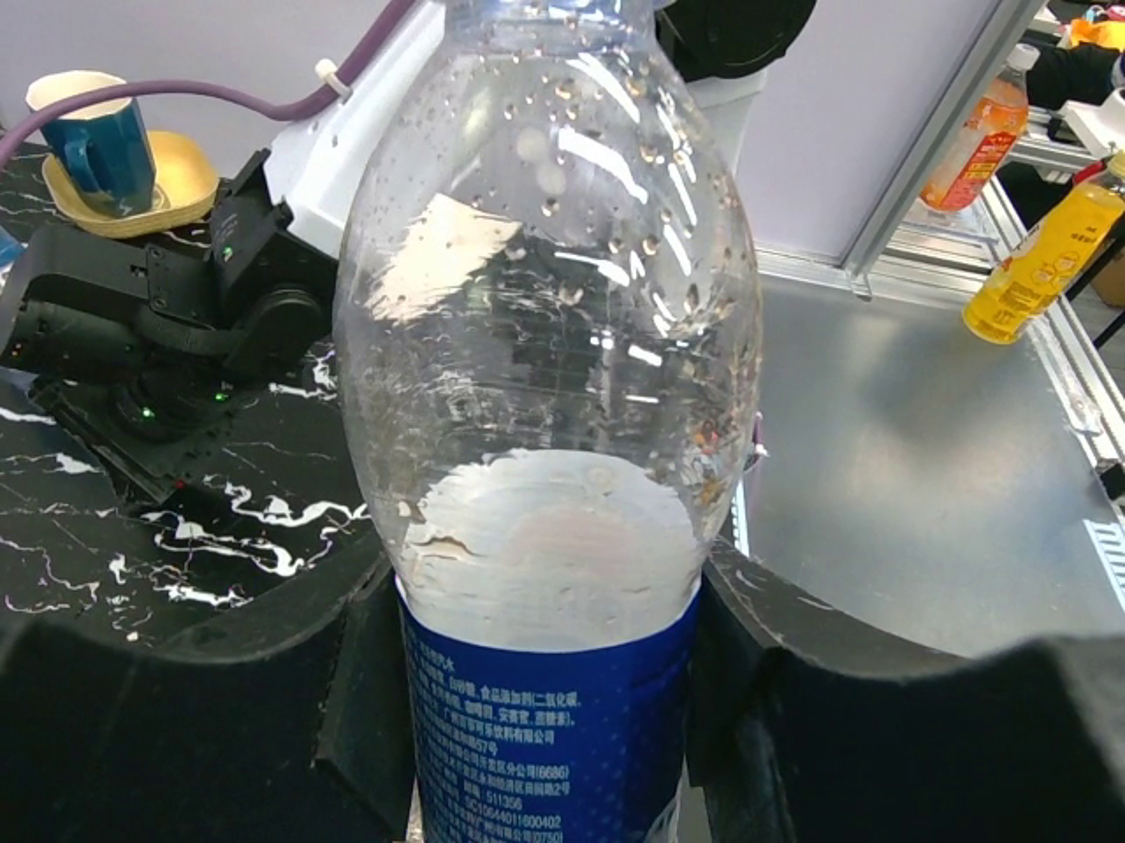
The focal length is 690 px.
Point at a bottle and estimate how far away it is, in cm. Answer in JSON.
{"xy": [549, 325], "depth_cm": 7.4}
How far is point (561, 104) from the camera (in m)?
0.07
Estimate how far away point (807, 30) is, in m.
0.66
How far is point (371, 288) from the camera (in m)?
0.08
